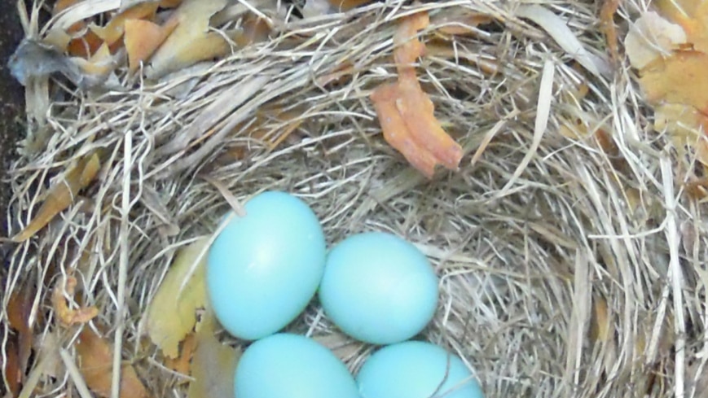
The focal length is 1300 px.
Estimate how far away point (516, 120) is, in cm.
18.8
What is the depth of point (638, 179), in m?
0.178
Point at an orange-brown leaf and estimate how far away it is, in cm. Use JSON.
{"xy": [413, 106], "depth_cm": 18.9}
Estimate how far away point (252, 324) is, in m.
0.190
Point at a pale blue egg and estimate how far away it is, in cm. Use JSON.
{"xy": [266, 265], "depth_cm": 18.5}
